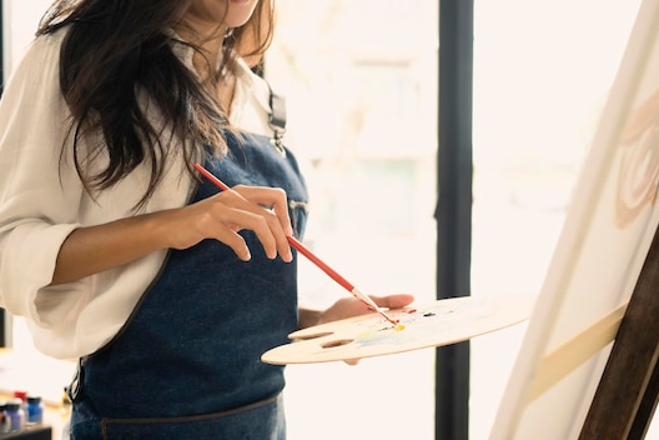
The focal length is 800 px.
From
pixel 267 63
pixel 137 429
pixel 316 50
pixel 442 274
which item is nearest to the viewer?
pixel 137 429

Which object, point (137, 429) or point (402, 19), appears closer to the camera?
point (137, 429)

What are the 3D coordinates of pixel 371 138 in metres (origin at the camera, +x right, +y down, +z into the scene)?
(0.15, -0.29, 2.83)

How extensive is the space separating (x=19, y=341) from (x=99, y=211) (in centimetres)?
162

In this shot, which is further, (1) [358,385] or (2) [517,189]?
(1) [358,385]

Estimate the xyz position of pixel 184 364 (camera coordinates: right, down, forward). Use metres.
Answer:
(-0.19, 0.19, 1.05)

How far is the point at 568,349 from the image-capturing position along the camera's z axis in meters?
0.49

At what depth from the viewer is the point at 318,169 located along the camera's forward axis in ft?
9.13

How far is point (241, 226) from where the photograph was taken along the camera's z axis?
869 mm

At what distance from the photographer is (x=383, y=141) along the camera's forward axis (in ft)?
9.27

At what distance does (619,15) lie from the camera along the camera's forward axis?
1.92 m

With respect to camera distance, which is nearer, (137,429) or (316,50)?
(137,429)

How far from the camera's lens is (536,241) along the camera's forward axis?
7.11 ft

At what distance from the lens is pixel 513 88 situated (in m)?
1.98

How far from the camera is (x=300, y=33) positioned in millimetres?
2773

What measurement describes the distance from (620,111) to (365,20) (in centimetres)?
244

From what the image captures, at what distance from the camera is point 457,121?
6.09ft

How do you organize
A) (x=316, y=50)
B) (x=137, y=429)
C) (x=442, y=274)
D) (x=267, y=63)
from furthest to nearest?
(x=316, y=50) → (x=267, y=63) → (x=442, y=274) → (x=137, y=429)

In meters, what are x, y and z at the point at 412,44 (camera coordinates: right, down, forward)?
(0.28, -0.60, 2.75)

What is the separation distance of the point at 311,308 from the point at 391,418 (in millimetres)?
1499

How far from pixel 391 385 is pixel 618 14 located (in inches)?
54.0

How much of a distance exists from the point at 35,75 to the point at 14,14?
157 centimetres

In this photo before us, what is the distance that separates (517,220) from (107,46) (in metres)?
1.39
